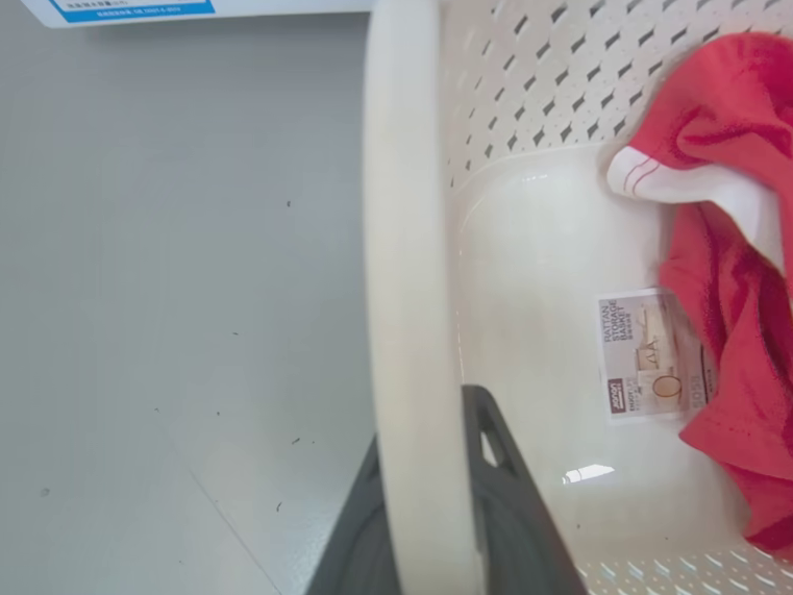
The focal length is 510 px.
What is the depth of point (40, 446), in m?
0.212
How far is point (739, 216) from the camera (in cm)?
18.2
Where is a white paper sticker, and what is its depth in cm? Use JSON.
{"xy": [647, 354], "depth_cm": 23.1}
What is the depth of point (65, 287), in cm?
21.6
